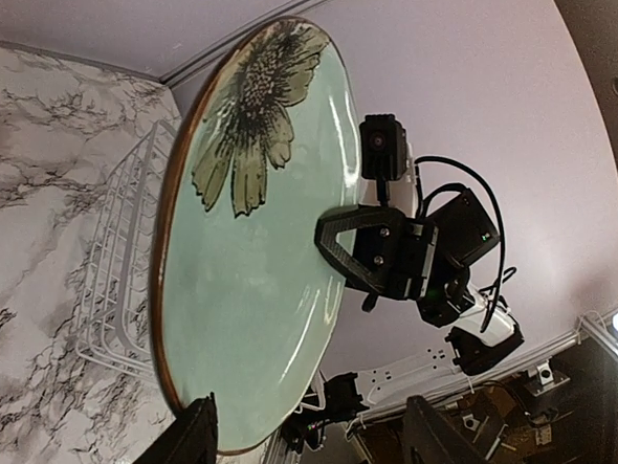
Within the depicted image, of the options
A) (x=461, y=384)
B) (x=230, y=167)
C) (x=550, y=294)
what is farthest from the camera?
(x=461, y=384)

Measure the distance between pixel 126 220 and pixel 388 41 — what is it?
62.7cm

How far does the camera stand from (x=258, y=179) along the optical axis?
0.13 m

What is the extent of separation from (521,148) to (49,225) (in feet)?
2.86

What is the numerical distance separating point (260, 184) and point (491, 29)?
0.79 meters

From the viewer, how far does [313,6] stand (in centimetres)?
67.9

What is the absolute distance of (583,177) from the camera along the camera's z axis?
2.219 ft

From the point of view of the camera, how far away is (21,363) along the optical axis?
0.728 feet

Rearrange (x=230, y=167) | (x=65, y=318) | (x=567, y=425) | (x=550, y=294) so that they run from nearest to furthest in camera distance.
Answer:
(x=230, y=167), (x=65, y=318), (x=550, y=294), (x=567, y=425)

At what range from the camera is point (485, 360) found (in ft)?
1.67

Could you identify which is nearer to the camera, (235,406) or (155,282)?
(155,282)

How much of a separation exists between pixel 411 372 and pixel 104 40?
787 mm

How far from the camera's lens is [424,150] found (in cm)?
72.4

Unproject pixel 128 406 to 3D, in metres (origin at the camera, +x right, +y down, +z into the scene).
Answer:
(-0.194, 0.188, 0.315)

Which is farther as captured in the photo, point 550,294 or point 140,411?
point 550,294

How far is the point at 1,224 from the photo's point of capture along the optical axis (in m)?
0.25

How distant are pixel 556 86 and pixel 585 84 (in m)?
0.09

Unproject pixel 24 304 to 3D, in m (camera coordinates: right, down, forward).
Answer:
(-0.264, 0.067, 0.250)

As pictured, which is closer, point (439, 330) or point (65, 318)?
point (65, 318)

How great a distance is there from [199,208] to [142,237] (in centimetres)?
42.5

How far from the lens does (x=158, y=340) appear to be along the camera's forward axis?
0.08 meters

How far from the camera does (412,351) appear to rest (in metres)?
0.82

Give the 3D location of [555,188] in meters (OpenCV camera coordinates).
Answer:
(0.586, -0.104, 0.696)
